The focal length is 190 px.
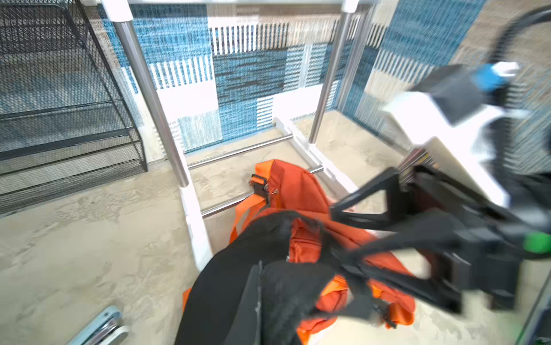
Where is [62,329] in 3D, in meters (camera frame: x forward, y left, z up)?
(0.316, 0.335, -0.249)

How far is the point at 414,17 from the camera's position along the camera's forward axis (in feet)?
1.902

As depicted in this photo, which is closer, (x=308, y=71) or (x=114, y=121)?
(x=114, y=121)

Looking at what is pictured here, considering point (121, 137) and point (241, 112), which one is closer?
point (121, 137)

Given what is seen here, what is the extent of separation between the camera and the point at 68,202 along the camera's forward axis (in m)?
0.482

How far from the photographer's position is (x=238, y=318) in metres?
0.067

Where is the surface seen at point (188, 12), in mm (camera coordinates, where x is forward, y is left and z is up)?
(434, 174, 328)

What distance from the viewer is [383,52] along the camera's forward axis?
0.689m

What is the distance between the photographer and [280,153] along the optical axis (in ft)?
2.136

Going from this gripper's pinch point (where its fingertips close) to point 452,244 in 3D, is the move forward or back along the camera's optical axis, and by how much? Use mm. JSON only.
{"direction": "forward", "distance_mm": 20}

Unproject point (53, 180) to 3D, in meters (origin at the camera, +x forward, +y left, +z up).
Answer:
(0.469, 0.519, -0.030)

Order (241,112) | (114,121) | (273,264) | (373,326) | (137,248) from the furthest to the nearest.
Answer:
1. (241,112)
2. (114,121)
3. (137,248)
4. (373,326)
5. (273,264)

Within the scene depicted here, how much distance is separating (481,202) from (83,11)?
564 mm

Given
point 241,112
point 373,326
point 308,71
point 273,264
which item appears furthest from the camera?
point 308,71

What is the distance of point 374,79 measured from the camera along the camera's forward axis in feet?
2.451

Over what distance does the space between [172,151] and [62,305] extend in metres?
0.313

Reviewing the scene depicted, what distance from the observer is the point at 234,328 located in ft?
0.207

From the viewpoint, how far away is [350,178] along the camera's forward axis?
1.939 feet

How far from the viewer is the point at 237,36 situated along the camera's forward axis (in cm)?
51.9

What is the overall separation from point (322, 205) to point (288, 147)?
0.317 metres

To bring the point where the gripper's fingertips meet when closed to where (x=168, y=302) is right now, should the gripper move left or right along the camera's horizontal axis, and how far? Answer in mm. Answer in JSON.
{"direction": "left", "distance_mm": 176}

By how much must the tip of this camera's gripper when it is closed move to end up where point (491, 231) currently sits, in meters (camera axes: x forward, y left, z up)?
(0.013, -0.127, 0.017)

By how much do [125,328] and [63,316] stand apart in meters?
0.127

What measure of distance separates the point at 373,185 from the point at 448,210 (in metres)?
0.062

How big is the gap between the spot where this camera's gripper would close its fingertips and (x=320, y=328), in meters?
0.293

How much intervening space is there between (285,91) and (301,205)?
1.435 feet

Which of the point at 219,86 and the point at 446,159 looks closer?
the point at 446,159
